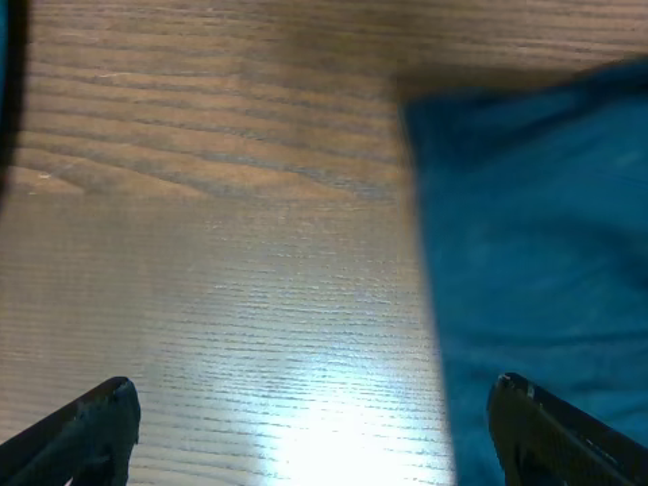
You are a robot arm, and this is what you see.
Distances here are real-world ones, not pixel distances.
Between point x=428, y=201 and point x=205, y=300, the distance is 14.4 cm.
Between point x=101, y=131 and point x=188, y=458, the distance is 20.5 cm.
Between point x=392, y=439 and point x=510, y=168, the distance is 17.7 cm.
Point x=188, y=458 lies at roughly 26.9 cm from the camera.
Point x=211, y=357 lies at roughly 26.4 cm from the camera.
